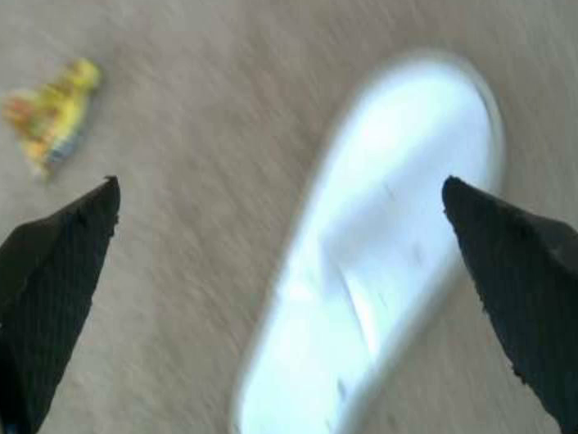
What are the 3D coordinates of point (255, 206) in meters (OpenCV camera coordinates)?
(-0.027, -0.006, 0.302)

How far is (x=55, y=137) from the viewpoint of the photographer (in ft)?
1.128

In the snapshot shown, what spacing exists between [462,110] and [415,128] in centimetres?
2.8

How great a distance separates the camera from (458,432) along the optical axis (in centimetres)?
25.3

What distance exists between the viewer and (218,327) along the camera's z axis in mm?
301

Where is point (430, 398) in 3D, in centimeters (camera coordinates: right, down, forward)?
(8.7, 8.5, 25.9)

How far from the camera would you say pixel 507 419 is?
247 mm

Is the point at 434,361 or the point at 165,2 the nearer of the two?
the point at 434,361

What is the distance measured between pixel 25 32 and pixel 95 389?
29.6 cm

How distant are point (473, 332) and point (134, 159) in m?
0.279

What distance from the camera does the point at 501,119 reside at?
25.6 cm

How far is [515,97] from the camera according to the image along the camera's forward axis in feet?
0.851

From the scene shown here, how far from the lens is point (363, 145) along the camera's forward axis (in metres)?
0.253

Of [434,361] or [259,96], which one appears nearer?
[434,361]

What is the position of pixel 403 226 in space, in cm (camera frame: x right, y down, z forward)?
(6.8, 0.4, 24.5)

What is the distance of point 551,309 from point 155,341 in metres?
0.288

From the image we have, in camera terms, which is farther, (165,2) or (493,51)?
(165,2)

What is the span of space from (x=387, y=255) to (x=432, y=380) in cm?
6.7

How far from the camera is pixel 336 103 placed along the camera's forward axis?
0.954 ft

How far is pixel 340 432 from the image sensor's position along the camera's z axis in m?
0.257

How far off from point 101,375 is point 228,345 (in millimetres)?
122
